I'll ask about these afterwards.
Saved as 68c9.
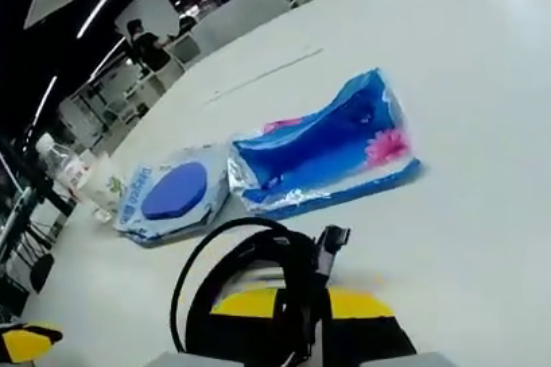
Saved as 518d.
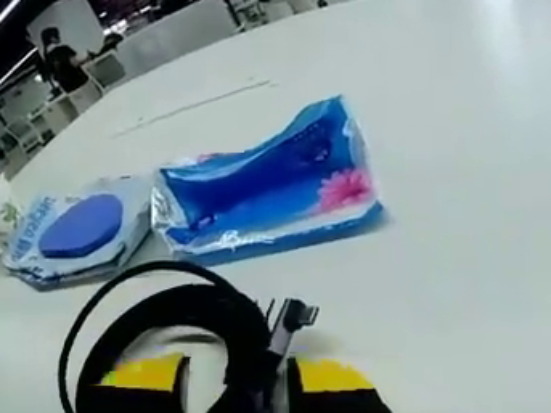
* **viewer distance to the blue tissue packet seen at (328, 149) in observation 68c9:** 20.8 cm
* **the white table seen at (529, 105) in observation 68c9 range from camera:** 14.6 cm
